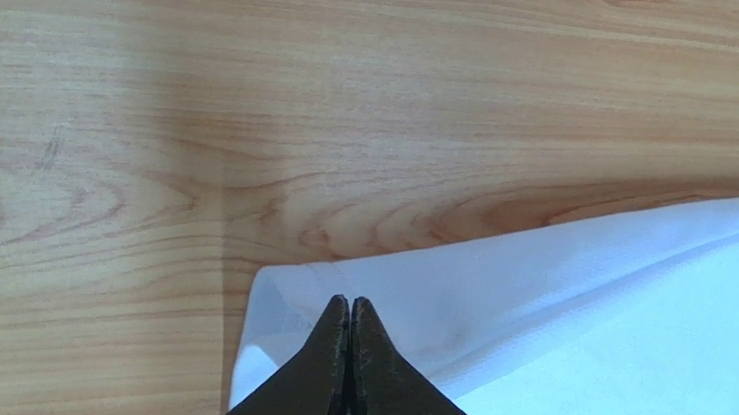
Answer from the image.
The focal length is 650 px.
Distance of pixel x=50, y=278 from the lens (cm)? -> 17.0 cm
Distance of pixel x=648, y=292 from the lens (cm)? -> 22.6 cm
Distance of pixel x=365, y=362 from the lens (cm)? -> 10.1 cm
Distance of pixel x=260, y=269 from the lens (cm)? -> 18.5 cm
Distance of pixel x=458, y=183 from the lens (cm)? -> 19.1 cm
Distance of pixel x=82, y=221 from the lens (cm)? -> 16.7 cm
